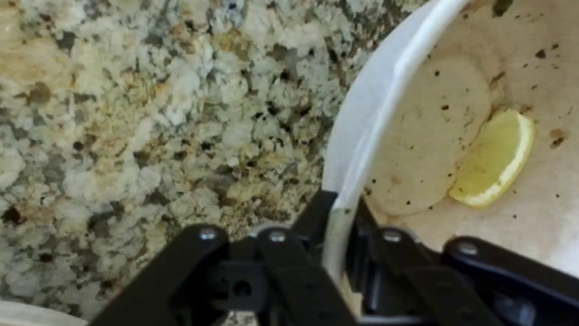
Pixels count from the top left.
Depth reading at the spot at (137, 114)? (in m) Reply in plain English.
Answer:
Depth: 0.227 m.
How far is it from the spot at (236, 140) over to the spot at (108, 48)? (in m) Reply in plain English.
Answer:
That's roughly 0.085 m.
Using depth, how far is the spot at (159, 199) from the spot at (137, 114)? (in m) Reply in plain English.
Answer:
They're about 0.050 m apart.
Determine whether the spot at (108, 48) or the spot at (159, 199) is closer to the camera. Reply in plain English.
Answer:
The spot at (108, 48) is nearer.
